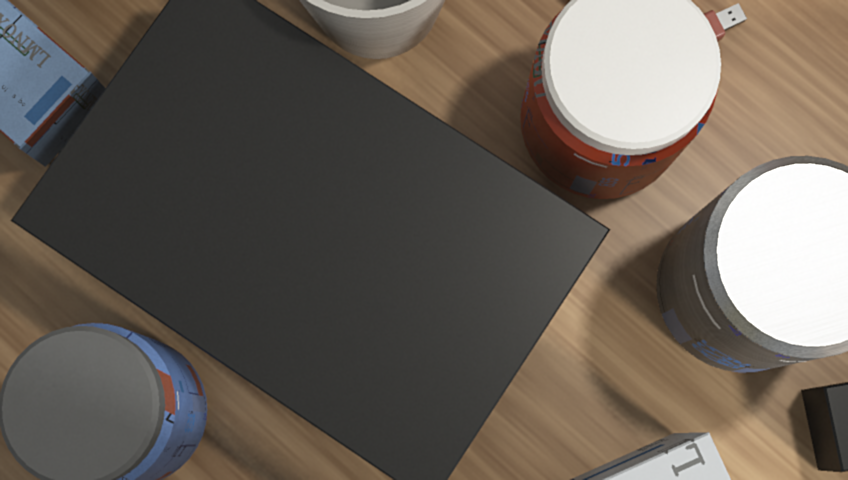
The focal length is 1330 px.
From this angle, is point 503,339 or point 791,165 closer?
point 791,165

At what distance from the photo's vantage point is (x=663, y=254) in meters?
0.578

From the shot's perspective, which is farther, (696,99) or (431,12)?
(431,12)

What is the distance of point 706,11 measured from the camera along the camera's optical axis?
604 millimetres

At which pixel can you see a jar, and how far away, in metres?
(101, 406), 0.481 metres

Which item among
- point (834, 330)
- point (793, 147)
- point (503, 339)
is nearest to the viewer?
point (834, 330)

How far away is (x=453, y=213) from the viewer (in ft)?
1.719

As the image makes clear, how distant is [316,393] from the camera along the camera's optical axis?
1.685ft

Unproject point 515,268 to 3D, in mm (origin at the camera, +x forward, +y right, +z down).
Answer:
(521, 36, 11)

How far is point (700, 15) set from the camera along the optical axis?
503 millimetres

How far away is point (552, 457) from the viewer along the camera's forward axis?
0.575 metres

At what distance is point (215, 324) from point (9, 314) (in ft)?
0.398

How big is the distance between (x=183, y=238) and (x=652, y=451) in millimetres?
204

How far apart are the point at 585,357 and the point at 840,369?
111mm

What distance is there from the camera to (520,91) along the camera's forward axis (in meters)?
0.599

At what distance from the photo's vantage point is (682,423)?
0.577 meters

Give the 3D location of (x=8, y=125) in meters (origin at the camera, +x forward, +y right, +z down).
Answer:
(0.558, -0.175, -0.048)

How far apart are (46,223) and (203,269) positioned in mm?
65
